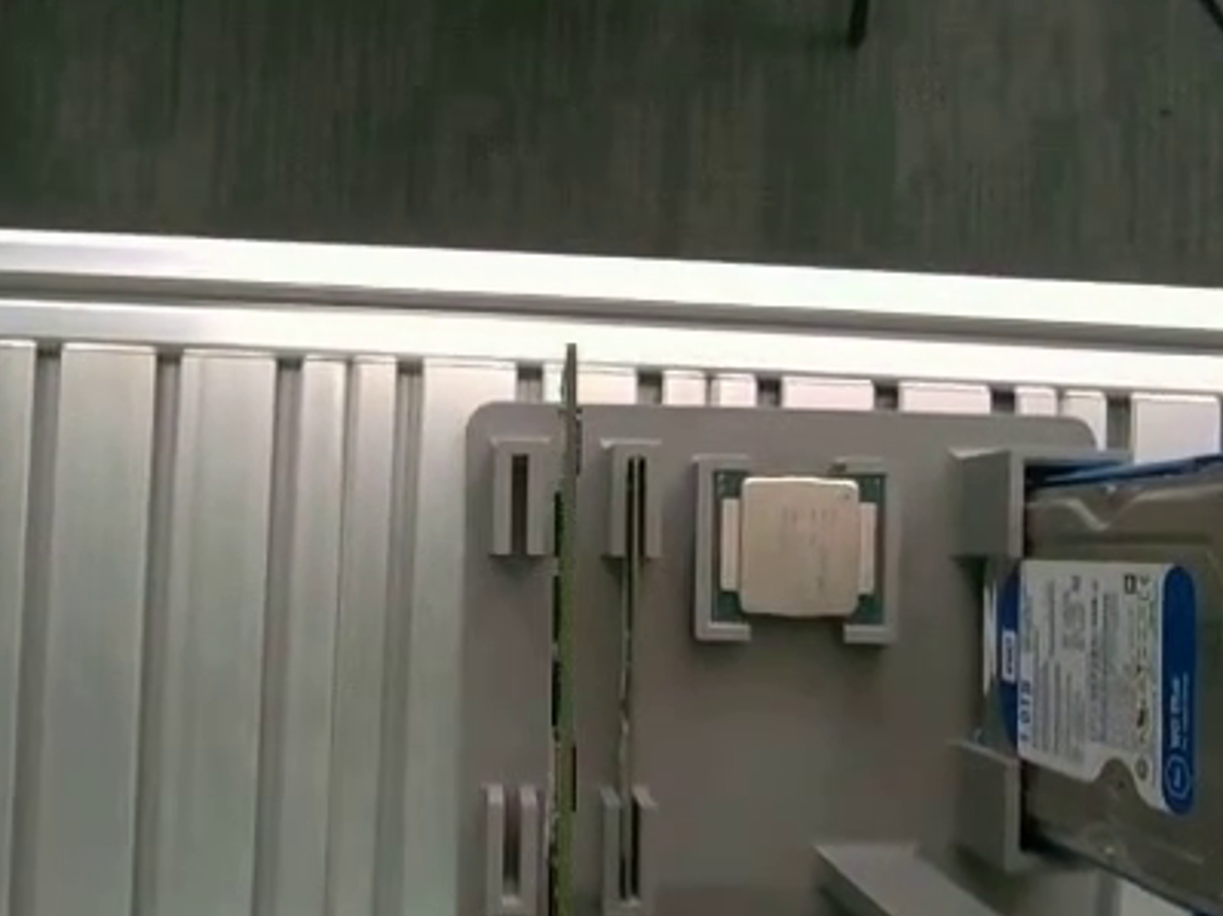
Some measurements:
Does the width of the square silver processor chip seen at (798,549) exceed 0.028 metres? yes
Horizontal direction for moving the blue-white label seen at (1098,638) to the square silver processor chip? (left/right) left
